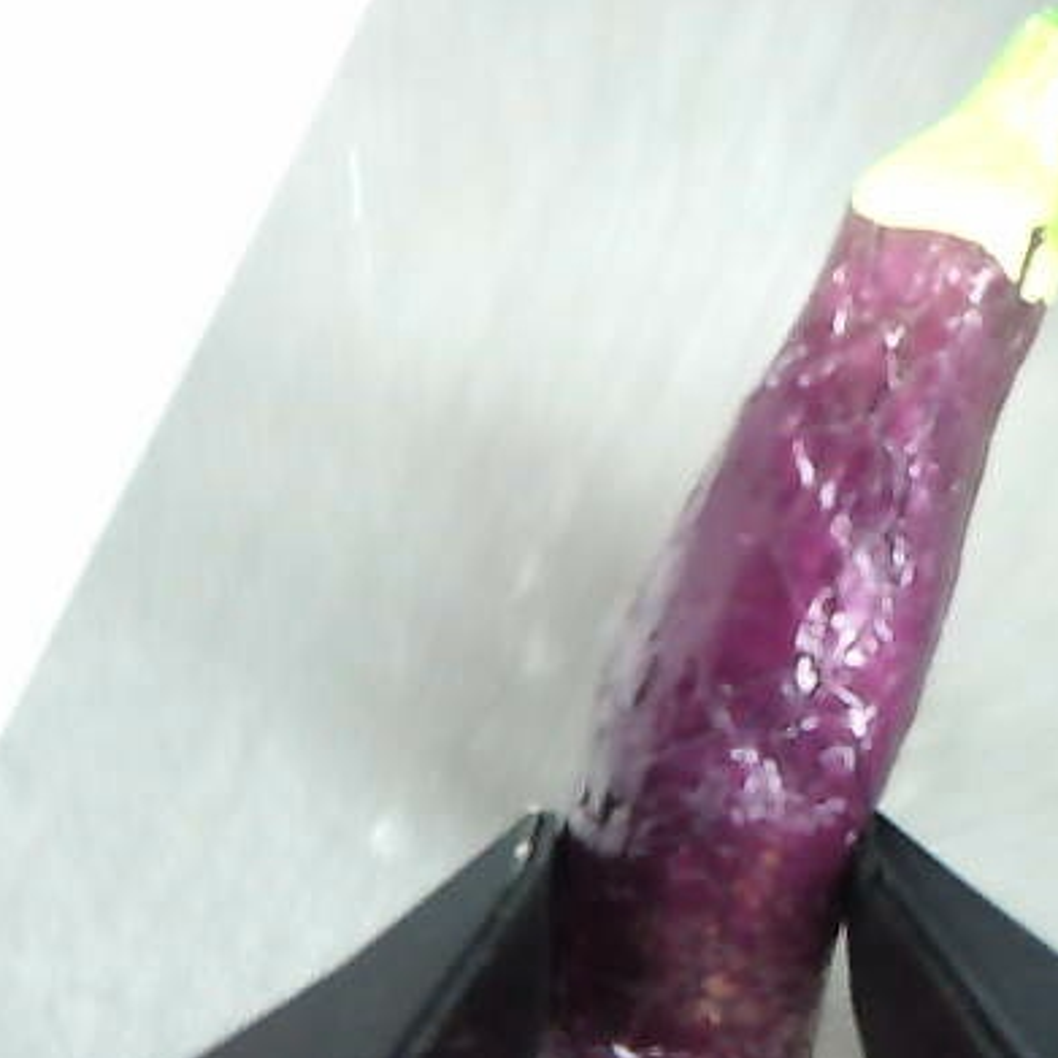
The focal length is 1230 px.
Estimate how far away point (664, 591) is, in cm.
11.7
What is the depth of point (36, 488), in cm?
49.1
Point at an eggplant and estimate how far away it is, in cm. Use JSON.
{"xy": [767, 677], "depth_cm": 10.8}
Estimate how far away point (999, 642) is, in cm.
36.6
